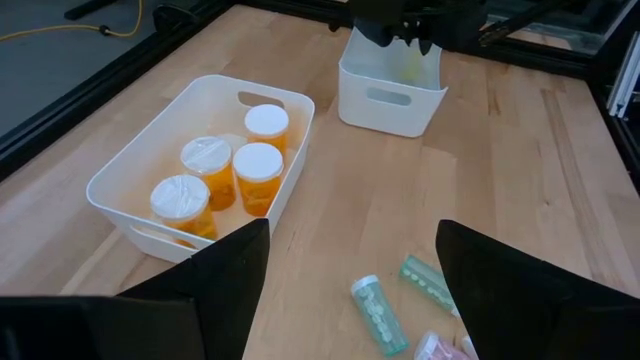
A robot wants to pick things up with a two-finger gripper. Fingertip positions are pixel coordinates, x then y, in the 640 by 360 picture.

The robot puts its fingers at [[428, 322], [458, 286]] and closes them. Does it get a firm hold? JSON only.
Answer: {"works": true}

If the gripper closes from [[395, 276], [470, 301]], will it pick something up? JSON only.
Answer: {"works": false, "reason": "slips"}

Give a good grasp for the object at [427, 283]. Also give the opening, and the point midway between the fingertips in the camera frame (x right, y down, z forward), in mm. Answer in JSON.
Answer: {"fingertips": [[407, 307], [437, 252]], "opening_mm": 72, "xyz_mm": [98, 93, 315]}

